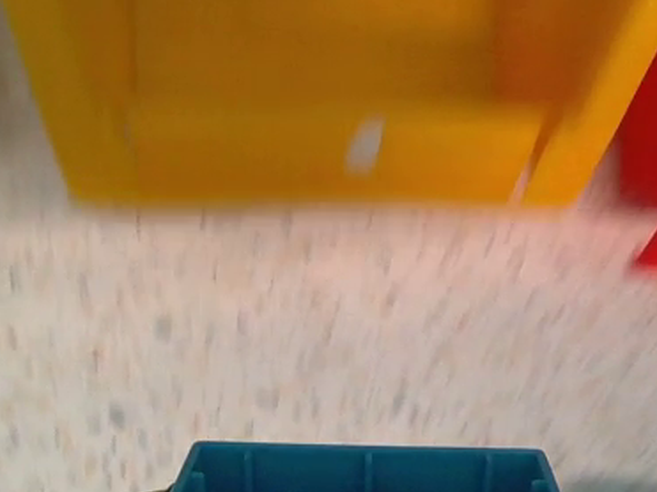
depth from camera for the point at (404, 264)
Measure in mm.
Roughly 196 mm.

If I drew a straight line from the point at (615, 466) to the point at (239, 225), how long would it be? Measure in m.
Roughly 0.135 m.

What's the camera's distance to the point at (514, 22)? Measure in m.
Roughly 0.182 m.

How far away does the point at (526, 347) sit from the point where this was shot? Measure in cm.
Roughly 20.1 cm.

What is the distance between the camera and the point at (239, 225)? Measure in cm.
Roughly 19.1 cm.

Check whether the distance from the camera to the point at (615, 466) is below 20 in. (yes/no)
Yes.

